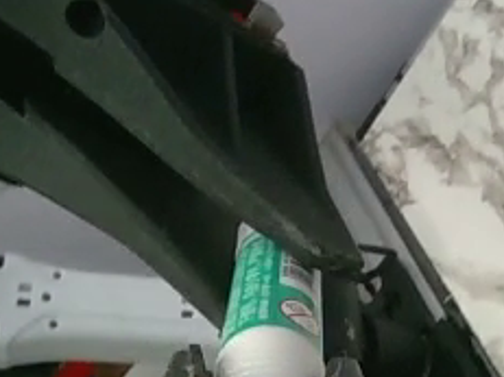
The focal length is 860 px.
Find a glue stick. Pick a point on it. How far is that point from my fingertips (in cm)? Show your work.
Where the fingertips would meet: pixel (285, 367), depth ≈ 14.9 cm
Glue stick: pixel (271, 367), depth ≈ 13.8 cm
Forward = object depth − fingertip depth = 13.8 − 14.9 = -1.1 cm
Right of the fingertips ≈ -0.2 cm
Down from the fingertips ≈ -0.1 cm
Distance = √(forward² + right² + down²) = √((-1.1)² + (-0.2)² + (-0.1)²) = 1.1 cm
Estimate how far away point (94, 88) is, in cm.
18.8
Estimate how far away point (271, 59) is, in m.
0.227
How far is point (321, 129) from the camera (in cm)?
88.5
